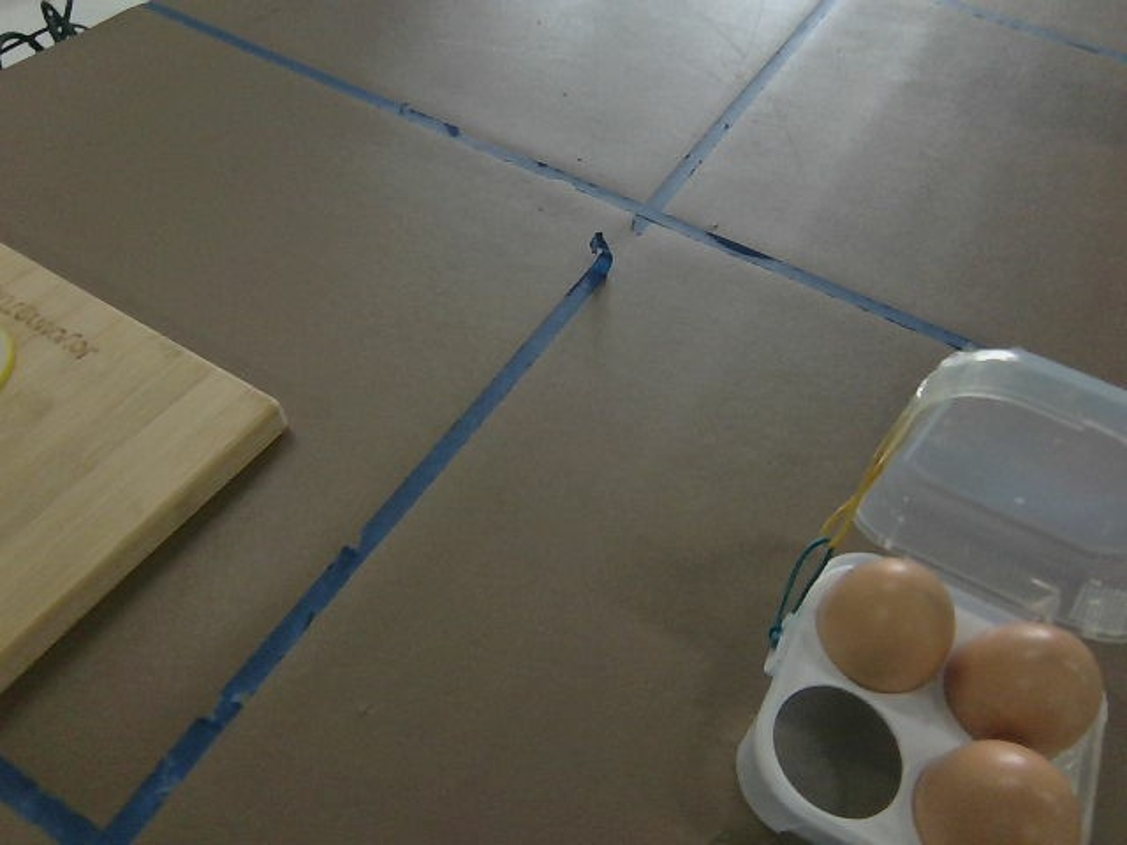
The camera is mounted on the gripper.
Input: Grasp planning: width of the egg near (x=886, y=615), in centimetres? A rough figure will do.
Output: Around 5 cm
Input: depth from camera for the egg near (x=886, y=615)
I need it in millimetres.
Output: Around 280 mm
